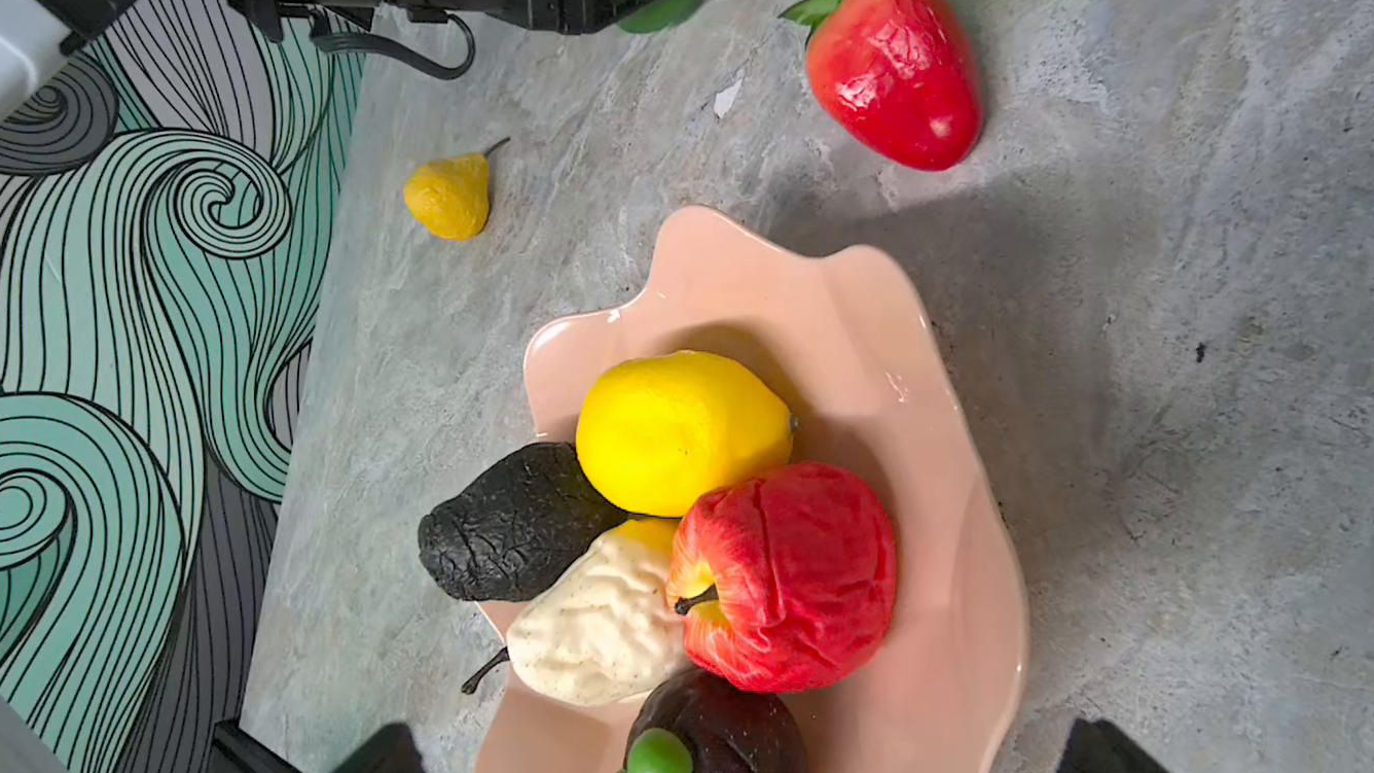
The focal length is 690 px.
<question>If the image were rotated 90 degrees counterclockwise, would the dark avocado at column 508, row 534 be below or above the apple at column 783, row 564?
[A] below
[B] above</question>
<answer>A</answer>
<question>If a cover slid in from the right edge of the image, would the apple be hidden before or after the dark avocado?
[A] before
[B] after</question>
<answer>A</answer>
